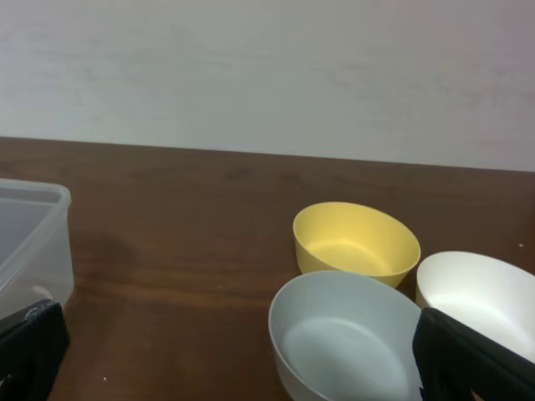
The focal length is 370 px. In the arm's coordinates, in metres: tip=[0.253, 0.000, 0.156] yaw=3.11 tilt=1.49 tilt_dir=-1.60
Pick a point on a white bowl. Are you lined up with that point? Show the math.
White bowl: at (474, 286)
Where the gripper would land if lowered straight down: below the image
Error right in the image ~ 0.224 m
Error up in the image ~ 0.193 m
Image right, in the arm's axes = (cos(yaw), sin(yaw)) = (cos(3.11), sin(3.11)) = (-1.000, 0.032)
Image up, in the arm's axes = (-sin(yaw), cos(yaw)) = (-0.032, -1.000)
Move = error right * image right + error up * image up = 0.224 * (-1.000, 0.032) + 0.193 * (-0.032, -1.000) = (-0.230, -0.186) m
New position = tip + move = (0.253, 0.000) + (-0.230, -0.186) = (0.023, -0.186) m
Distance to move = sqrt((-0.230)**2 + (-0.186)**2) = 0.296 m
Lined up (within 0.02 m)? 0.296 >= 0.02, so no
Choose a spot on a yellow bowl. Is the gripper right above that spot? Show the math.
Yellow bowl: at (351, 240)
Where the gripper would land if lowered straight down: below the image
Error right in the image ~ 0.132 m
Error up in the image ~ 0.275 m
Image right, in the arm's axes = (cos(yaw), sin(yaw)) = (cos(3.11), sin(3.11)) = (-1.000, 0.032)
Image up, in the arm's axes = (-sin(yaw), cos(yaw)) = (-0.032, -1.000)
Move = error right * image right + error up * image up = 0.132 * (-1.000, 0.032) + 0.275 * (-0.032, -1.000) = (-0.141, -0.271) m
New position = tip + move = (0.253, 0.000) + (-0.141, -0.271) = (0.112, -0.271) m
Distance to move = sqrt((-0.141)**2 + (-0.271)**2) = 0.305 m
Lined up (within 0.02 m)? 0.305 >= 0.02, so no
